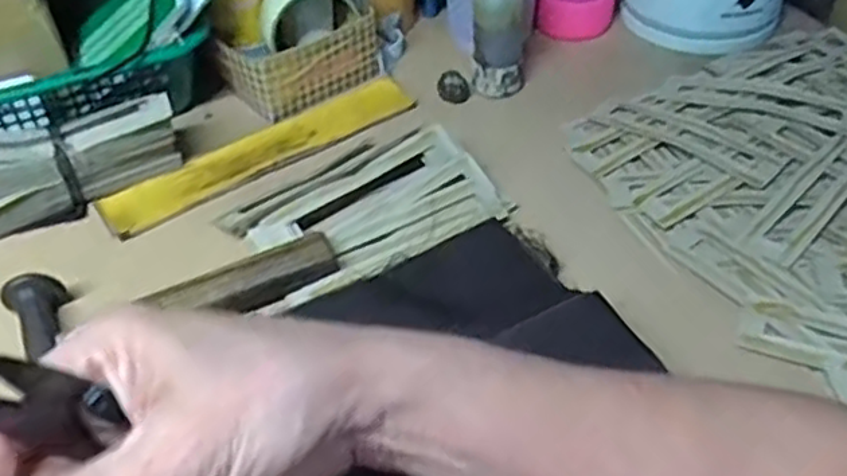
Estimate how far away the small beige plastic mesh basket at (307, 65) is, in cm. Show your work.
Opposite edges: (221, 75), (378, 40)
True size ≈ 14.2 cm
Size in pixels = sqrt((378 - 221)^2 + (75 - 40)^2) = 161 px
Focal length ≈ 820 px
Depth = focal length * true size / size in pixels = 820 * 14.2 / 161 = 72.3 cm
